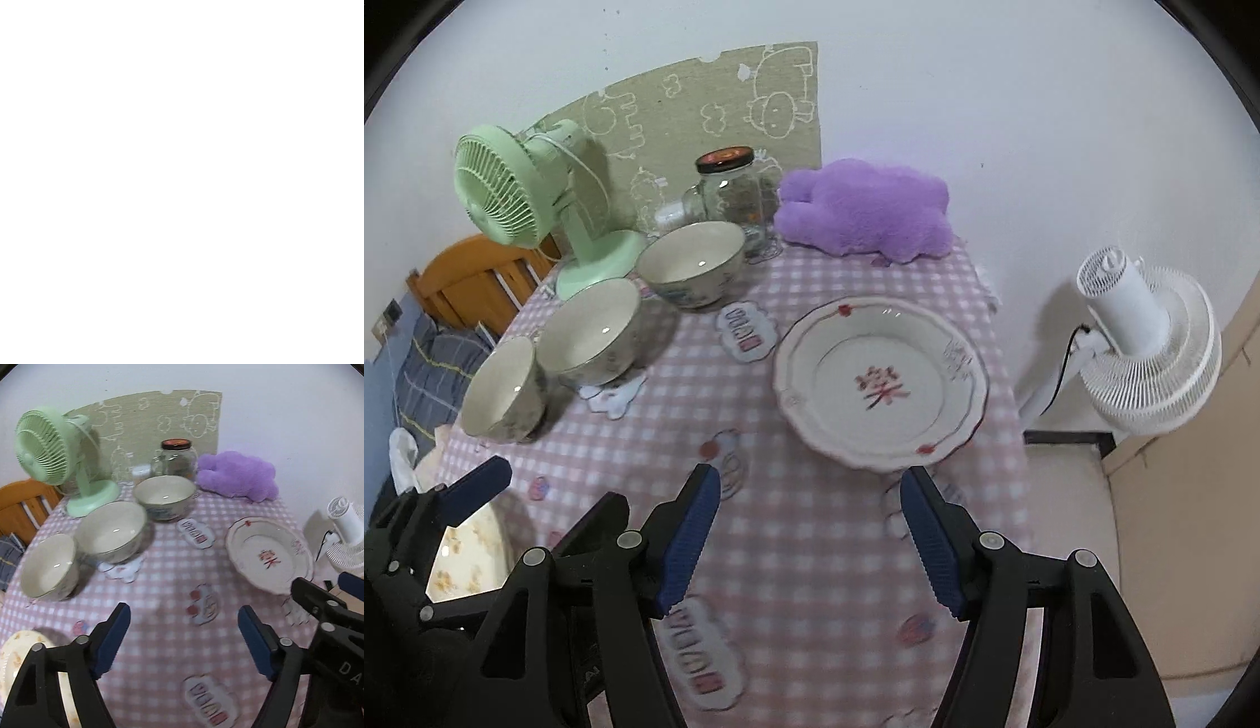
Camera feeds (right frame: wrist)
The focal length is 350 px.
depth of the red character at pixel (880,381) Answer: The distance from the camera to the red character at pixel (880,381) is 30.0 cm.
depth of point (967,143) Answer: The distance from the camera to point (967,143) is 34.9 cm.
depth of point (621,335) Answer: The distance from the camera to point (621,335) is 26.7 cm.
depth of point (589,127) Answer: The distance from the camera to point (589,127) is 34.5 cm.
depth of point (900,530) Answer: The distance from the camera to point (900,530) is 22.7 cm.
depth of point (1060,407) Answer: The distance from the camera to point (1060,407) is 81.9 cm.
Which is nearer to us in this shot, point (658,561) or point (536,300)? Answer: Comparing point (658,561) and point (536,300), the smaller distance from the camera belongs to point (658,561).
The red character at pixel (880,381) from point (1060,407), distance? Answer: Straight-line distance, the red character at pixel (880,381) to point (1060,407): 85.9 cm.
